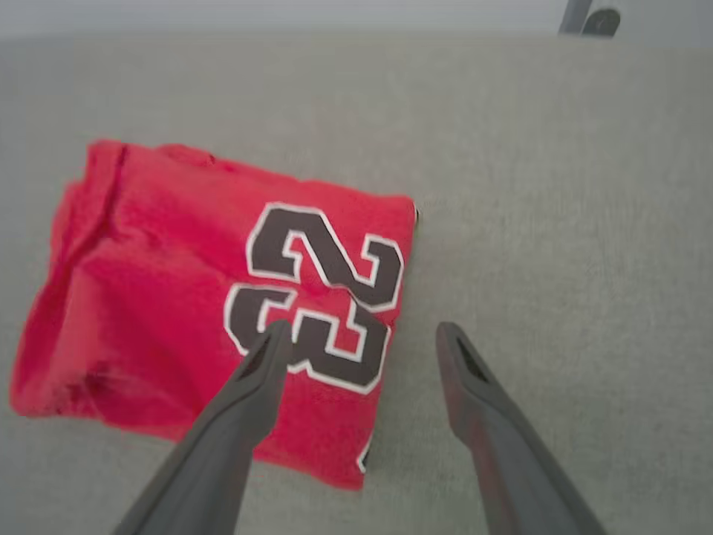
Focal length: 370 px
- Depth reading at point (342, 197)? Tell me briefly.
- Looks like 20.9 centimetres.
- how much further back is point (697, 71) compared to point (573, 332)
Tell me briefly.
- Looks like 9.0 centimetres.
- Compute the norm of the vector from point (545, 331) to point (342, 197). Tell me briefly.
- Roughly 13.7 centimetres in a straight line.
